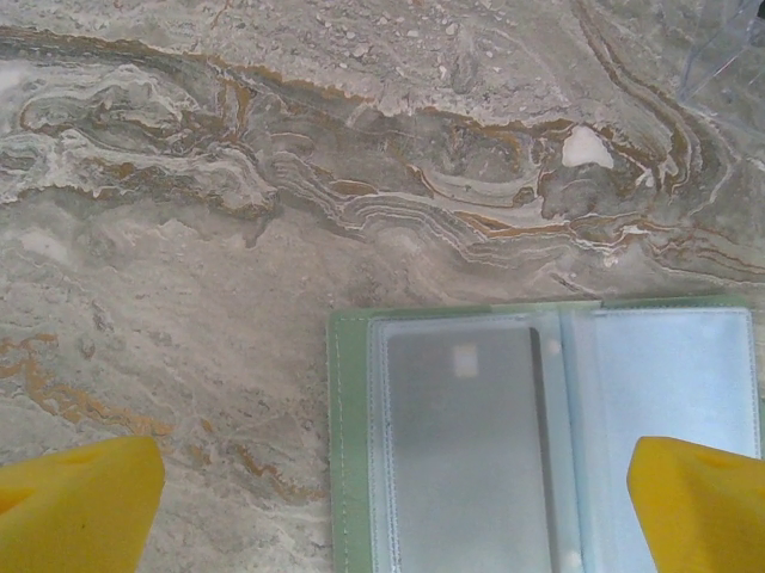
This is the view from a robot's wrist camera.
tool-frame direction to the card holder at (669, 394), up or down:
down
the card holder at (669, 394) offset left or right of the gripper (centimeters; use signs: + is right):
10.3
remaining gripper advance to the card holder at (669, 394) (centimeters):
7.1
